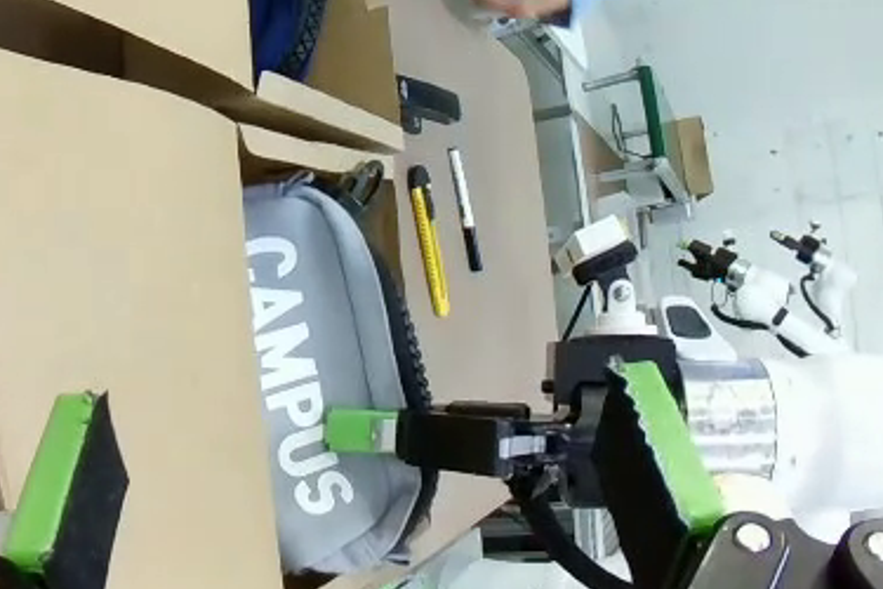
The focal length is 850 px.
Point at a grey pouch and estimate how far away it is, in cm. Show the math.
Location: (335, 345)
Opposite edges: (319, 186), (366, 567)
Apparent size = √((366 - 319)² + (567 - 186)²) = 384 px
Physical size ≈ 19.7 cm
Distance = focal length × physical size / apparent size = 850 × 19.7 / 384 = 43.6 cm
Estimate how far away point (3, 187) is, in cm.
22.3
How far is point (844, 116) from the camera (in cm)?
284.7
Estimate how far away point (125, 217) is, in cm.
28.3
